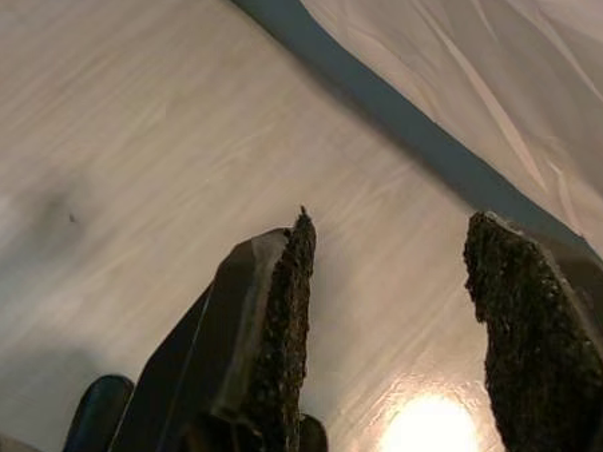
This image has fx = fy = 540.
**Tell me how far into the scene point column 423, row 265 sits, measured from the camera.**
Somewhere near 66.6 cm.

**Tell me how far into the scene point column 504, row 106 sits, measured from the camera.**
Somewhere near 34.0 cm.

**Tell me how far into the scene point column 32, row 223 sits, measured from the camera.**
Somewhere near 76.9 cm.

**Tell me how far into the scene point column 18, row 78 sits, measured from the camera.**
Somewhere near 85.1 cm.

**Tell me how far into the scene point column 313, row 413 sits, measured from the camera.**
Somewhere near 65.7 cm.

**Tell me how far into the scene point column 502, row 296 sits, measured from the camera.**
Somewhere near 8.8 cm.

